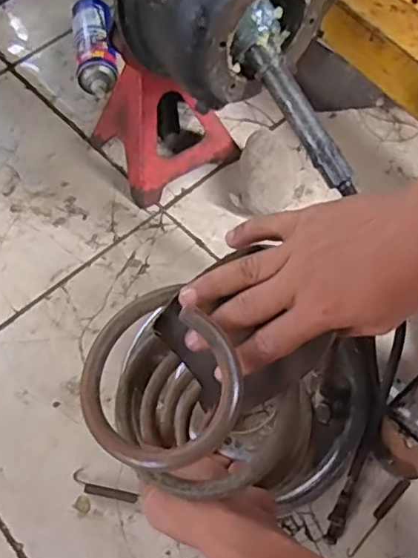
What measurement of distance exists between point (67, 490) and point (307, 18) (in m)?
0.553

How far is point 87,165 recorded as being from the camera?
2.876 feet

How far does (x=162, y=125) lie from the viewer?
2.801 ft

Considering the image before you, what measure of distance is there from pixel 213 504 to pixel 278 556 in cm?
5.4

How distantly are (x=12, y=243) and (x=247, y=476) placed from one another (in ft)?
1.859

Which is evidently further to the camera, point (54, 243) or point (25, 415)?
point (54, 243)

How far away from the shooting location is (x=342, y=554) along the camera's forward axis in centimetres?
59.2

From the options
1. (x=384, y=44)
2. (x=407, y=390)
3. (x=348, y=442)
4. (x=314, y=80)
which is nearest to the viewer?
(x=348, y=442)

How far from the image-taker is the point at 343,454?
592 mm

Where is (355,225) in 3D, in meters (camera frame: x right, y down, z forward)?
(0.087, -0.031, 0.346)

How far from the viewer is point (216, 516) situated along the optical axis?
0.361 m

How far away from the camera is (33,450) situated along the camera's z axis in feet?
2.174

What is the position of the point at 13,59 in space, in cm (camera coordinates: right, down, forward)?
(-32.9, -36.7, 100.3)

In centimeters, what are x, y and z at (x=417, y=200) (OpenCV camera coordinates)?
(11.8, -4.4, 33.2)

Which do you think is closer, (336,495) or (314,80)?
(336,495)

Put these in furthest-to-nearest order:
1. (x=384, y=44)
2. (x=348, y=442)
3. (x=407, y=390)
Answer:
1. (x=384, y=44)
2. (x=407, y=390)
3. (x=348, y=442)

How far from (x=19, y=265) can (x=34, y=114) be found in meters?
0.282

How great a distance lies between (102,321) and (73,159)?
0.279 metres

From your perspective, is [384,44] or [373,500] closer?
[373,500]

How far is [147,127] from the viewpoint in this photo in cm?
77.8

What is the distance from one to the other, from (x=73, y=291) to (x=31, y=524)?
293 millimetres

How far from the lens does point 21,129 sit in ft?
3.007

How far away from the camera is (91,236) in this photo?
81.4 centimetres
